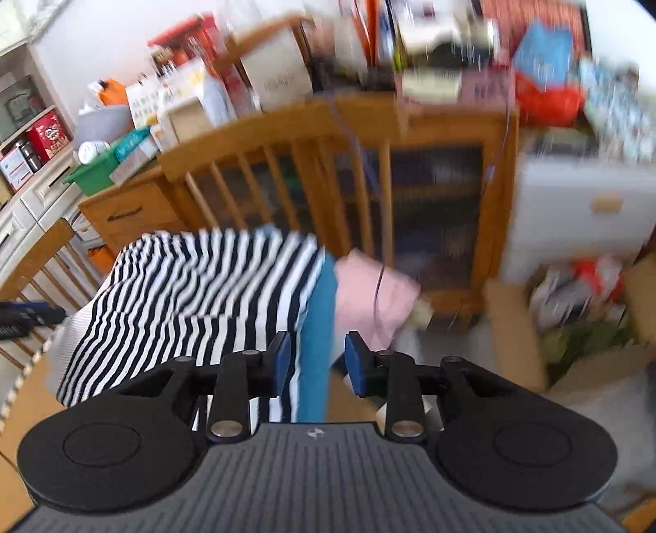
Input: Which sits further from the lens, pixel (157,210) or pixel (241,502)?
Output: pixel (157,210)
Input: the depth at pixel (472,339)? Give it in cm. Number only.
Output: 77.3
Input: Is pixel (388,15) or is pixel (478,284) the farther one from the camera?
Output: pixel (478,284)
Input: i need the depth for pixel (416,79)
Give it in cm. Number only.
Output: 35.2
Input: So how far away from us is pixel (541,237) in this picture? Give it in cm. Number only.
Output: 55.6
